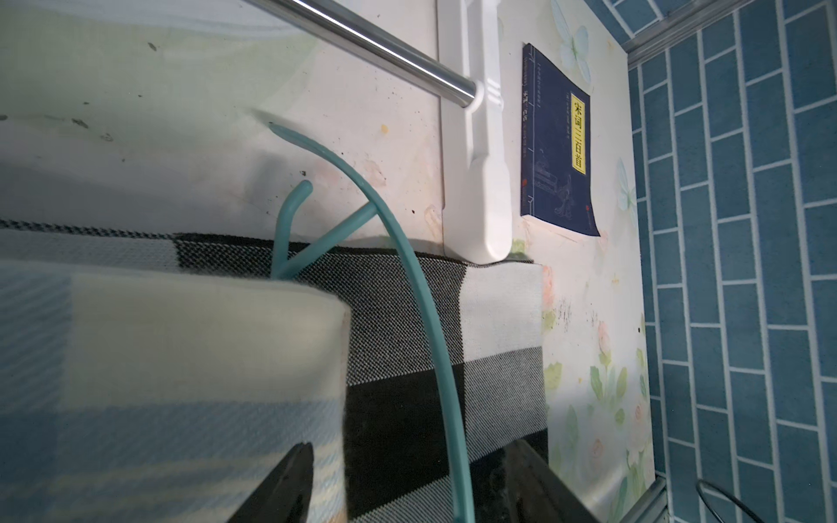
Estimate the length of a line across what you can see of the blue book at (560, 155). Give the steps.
Actual size ≈ 18.6 cm
Endpoints: (560, 71), (560, 226)
Apparent size = 226 − 71 = 155 px
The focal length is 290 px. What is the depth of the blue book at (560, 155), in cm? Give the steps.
Distance from the camera = focal length × actual size / apparent size = 290 × 18.6 / 155 = 34.8 cm
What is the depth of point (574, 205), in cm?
35.5
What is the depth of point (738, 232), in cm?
45.8
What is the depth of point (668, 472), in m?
0.516
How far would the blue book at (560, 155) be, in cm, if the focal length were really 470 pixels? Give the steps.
Distance from the camera = focal length × actual size / apparent size = 470 × 18.6 / 155 = 56.4 cm
